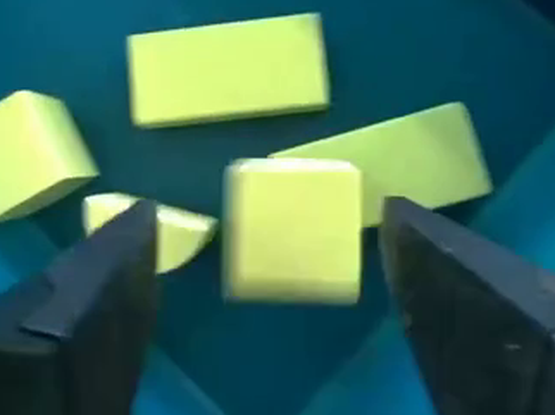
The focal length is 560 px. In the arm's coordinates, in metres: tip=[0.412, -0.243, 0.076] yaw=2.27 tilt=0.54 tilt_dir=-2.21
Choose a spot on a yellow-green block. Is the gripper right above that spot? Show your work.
Yellow-green block: pixel (292, 229)
Where the gripper would land: (282, 220)
Gap right in the picture ≈ 0.002 m
Gap up in the picture ≈ -0.002 m
Picture right, in the arm's axes = (cos(yaw), sin(yaw)) = (cos(2.27), sin(2.27)) = (-0.644, 0.765)
Picture up, in the arm's axes = (-sin(yaw), cos(yaw)) = (-0.765, -0.644)
Move = gap right × picture right + gap up × picture up = 0.002 × (-0.644, 0.765) + (-0.002) × (-0.765, -0.644) = (0.000, 0.003) m
Target = tip + move = (0.412, -0.243) + (0.000, 0.003) = (0.412, -0.240) m
Length of the move = √(0.000² + 0.003²) = 0.003 m
Lined up (within 0.02 m)? 0.003 < 0.02, so yes
